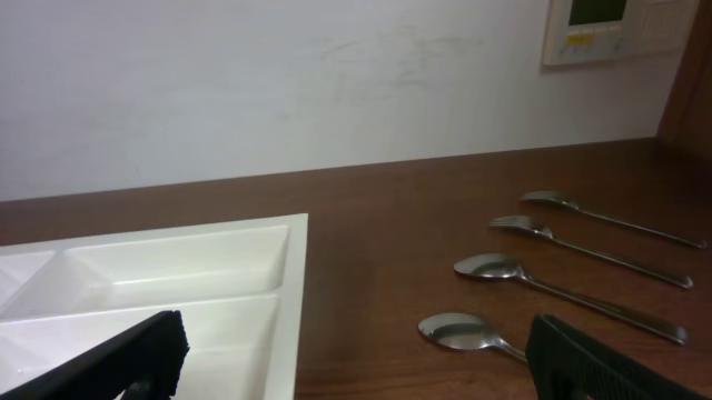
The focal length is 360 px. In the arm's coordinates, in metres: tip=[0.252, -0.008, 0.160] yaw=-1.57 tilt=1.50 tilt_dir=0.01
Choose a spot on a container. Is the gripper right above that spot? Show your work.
Container: pixel (292, 311)
Where the gripper would land: below the picture
Gap right in the picture ≈ -0.057 m
Gap up in the picture ≈ 0.129 m
Picture right, in the arm's axes = (cos(yaw), sin(yaw)) = (cos(-1.57), sin(-1.57)) = (0.001, -1.000)
Picture up, in the arm's axes = (-sin(yaw), cos(yaw)) = (1.000, 0.001)
Move = gap right * picture right + gap up * picture up = -0.057 * (0.001, -1.000) + 0.129 * (1.000, 0.001) = (0.129, 0.057) m
New position = tip + move = (0.252, -0.008) + (0.129, 0.057) = (0.381, 0.049) m
Length of the move = sqrt(0.129^2 + 0.057^2) = 0.141 m
Lined up (within 0.02 m)? 0.141 >= 0.02, so no
